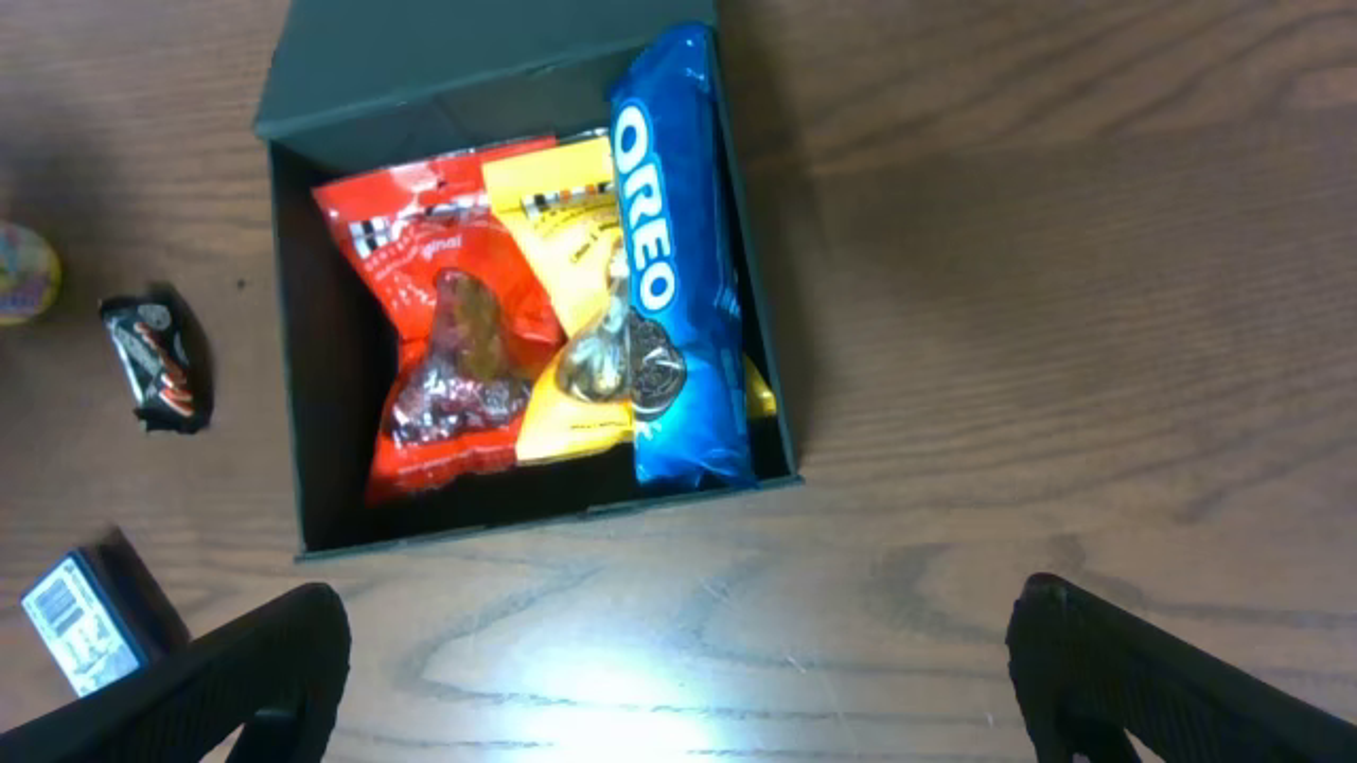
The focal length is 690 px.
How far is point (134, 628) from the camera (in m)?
0.341
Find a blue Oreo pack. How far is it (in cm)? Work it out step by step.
Location: (666, 155)
Opposite edges: (631, 261), (730, 252)
Span in the image = √((730 - 631)² + (261 - 252)²) = 99 px
Actual span ≈ 3.7 cm
Distance from the camera = focal length · actual span / span in the image = 690 · 3.7 / 99 = 25.8 cm
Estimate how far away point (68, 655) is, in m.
0.335
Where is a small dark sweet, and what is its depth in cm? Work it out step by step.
Location: (143, 318)
Opposite edges: (136, 298), (182, 430)
Span in the image = √((182 - 136)² + (430 - 298)²) = 140 px
Actual span ≈ 7.5 cm
Distance from the camera = focal length · actual span / span in the image = 690 · 7.5 / 140 = 37.0 cm
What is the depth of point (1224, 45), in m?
0.314
